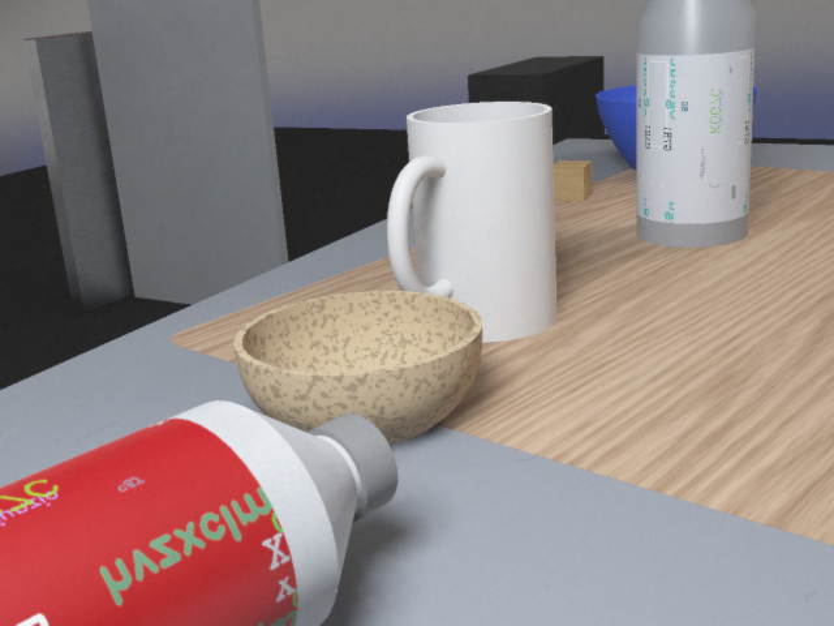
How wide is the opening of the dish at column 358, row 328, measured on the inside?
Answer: 9.4cm.
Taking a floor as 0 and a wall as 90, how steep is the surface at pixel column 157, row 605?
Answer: 70 deg.
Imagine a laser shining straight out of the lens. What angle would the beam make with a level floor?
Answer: 19 deg.
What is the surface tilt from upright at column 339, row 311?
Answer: 4 deg.
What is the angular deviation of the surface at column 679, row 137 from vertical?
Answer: 0 deg.
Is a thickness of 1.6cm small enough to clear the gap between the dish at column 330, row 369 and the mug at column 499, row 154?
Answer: Nope.
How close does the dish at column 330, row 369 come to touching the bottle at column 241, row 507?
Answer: 5.2cm.
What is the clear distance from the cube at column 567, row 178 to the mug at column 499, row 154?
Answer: 23.1cm.
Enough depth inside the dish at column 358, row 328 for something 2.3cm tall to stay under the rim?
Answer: Yep.
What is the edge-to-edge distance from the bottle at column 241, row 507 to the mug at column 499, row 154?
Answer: 15.8cm.
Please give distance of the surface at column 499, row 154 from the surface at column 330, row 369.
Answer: 12.5cm.
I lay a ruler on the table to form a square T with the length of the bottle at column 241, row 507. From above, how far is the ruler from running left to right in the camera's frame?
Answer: 44 deg.
